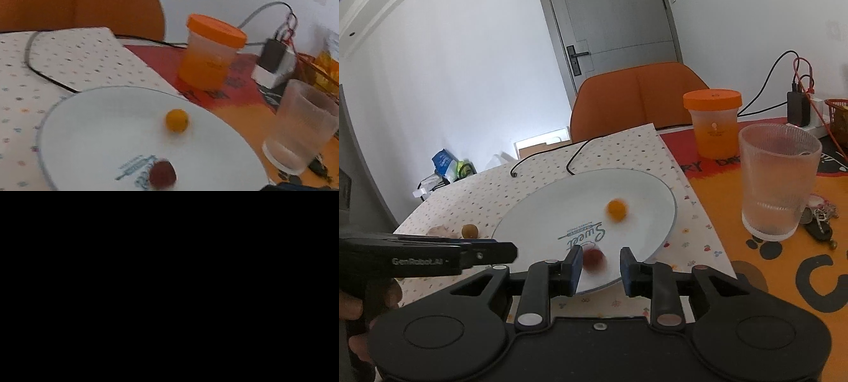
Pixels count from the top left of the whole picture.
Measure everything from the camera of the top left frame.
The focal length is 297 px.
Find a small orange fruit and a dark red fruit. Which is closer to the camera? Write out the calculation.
Small orange fruit: at (176, 120), depth ≈ 30.5 cm
Dark red fruit: at (162, 174), depth ≈ 24.6 cm
Comparison: 24.6 < 30.5
Closer to the camera: dark red fruit
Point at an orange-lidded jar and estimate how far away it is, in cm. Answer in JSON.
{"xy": [211, 51], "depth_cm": 43.1}
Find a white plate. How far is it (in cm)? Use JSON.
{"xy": [87, 138], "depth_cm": 27.2}
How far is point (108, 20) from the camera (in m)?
0.744
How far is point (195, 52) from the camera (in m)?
0.448
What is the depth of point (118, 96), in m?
0.313
